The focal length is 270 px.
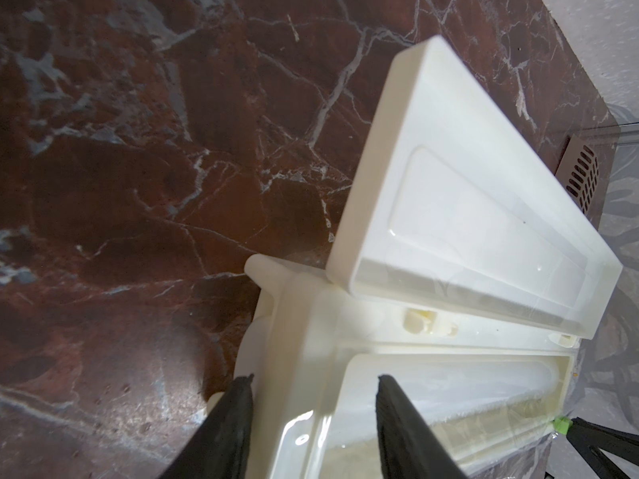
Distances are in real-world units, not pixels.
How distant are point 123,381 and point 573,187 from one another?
0.532 metres

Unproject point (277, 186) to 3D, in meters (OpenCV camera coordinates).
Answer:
(-0.024, -0.028, 0.151)

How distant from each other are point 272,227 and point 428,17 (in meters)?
0.188

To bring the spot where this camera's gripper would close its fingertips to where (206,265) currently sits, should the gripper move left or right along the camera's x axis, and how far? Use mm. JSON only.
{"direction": "left", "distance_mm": 56}

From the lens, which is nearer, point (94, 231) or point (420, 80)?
point (420, 80)

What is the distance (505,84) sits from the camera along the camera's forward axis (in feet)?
0.893

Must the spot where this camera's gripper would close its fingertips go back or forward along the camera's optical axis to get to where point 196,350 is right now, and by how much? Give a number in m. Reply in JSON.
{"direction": "forward", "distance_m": 0.044}

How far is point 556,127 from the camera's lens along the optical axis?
1.180 feet

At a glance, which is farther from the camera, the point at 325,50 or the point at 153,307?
the point at 325,50

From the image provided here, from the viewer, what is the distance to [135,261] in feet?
0.388

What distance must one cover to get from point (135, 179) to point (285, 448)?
0.371ft

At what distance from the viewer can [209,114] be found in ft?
0.416

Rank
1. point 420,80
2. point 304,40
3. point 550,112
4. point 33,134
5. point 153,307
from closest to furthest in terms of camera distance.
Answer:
point 420,80 → point 33,134 → point 153,307 → point 304,40 → point 550,112

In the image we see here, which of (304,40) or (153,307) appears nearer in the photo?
(153,307)

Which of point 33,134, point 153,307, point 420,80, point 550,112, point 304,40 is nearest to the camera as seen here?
point 420,80

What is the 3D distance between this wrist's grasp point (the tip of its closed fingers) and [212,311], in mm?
73

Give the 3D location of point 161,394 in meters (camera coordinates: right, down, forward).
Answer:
(-0.079, 0.072, 0.132)

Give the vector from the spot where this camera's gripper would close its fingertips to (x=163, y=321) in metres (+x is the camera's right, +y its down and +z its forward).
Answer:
(-0.073, -0.013, 0.033)

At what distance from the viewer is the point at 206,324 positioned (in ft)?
0.459

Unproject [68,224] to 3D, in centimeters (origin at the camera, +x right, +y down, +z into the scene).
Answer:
(-10.0, -0.5, 10.4)

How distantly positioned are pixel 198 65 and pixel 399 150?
0.104 metres

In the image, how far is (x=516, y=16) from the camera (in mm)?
267

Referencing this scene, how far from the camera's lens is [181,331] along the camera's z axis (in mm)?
133

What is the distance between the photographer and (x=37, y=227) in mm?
99

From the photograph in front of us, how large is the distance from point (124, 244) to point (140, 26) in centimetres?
8.5

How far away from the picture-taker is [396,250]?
0.090 m

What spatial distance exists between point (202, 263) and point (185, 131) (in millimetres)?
59
